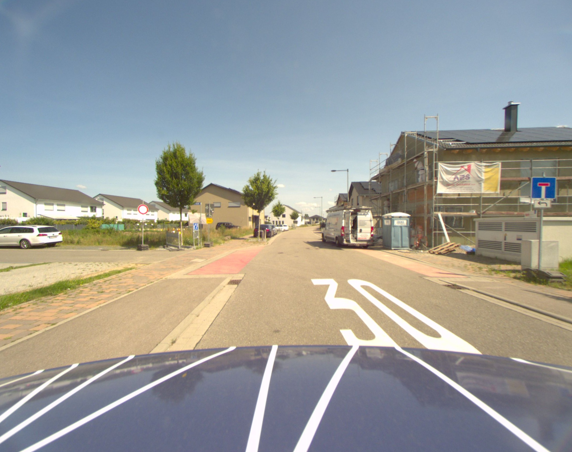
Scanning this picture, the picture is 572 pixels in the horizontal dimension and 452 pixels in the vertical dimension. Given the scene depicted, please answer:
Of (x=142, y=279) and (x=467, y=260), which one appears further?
(x=467, y=260)

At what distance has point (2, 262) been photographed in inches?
382

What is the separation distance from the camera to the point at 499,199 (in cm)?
1398

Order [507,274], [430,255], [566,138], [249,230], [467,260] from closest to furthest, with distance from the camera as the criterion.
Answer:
[507,274] < [467,260] < [430,255] < [566,138] < [249,230]

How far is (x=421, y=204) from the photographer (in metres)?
17.6

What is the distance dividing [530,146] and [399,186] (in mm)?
7832

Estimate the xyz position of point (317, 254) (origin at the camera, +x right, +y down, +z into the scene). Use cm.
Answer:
(163, 154, 1284)

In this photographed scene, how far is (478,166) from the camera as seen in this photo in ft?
45.7

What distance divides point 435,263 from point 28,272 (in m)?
15.6

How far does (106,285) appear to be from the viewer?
6.30 m

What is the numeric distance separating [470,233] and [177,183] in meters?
17.8

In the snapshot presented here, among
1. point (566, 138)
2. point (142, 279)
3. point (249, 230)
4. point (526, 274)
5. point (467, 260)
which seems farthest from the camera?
point (249, 230)

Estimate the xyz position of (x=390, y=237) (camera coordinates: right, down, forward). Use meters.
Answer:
(6.17, 0.66, 14.50)

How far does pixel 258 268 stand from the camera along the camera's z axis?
29.7ft

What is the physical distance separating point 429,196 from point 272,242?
40.6ft

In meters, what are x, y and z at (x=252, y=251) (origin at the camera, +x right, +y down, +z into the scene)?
(-2.07, 1.56, 14.34)

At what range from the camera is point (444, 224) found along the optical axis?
13.8 meters

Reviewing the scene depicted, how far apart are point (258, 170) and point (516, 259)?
17.0 metres

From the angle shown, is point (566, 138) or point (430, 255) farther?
point (566, 138)

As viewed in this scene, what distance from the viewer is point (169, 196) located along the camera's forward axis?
45.1ft

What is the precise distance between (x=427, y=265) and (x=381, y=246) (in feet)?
22.7

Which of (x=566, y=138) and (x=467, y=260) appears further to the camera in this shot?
(x=566, y=138)

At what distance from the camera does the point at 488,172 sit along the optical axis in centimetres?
1396
